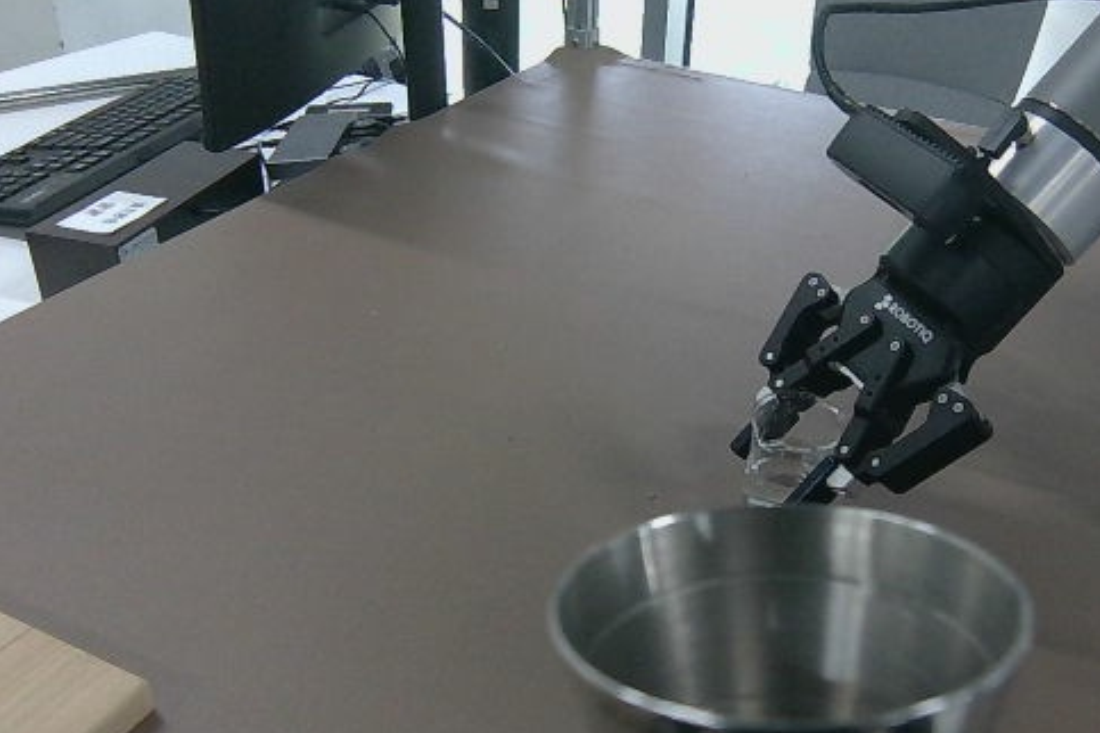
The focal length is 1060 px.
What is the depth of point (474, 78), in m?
1.27
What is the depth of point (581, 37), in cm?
131.2
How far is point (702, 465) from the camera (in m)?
0.61
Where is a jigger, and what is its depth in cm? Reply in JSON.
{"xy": [793, 672], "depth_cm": 22.8}
